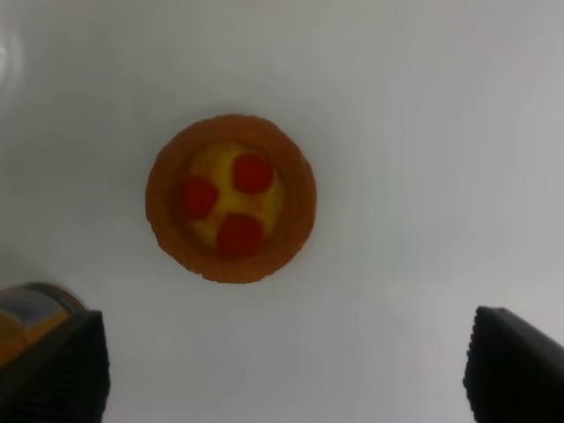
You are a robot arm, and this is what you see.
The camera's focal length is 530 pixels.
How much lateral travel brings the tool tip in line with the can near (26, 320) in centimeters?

10.9 centimeters to the left

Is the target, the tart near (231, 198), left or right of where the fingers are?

Left

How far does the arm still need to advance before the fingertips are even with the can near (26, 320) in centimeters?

8.9 centimeters

